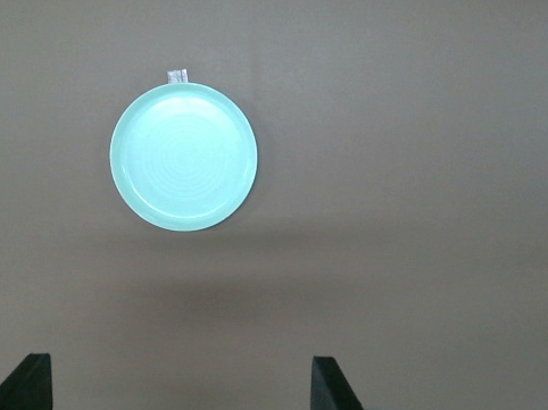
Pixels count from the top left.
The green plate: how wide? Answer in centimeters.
18.6 centimeters

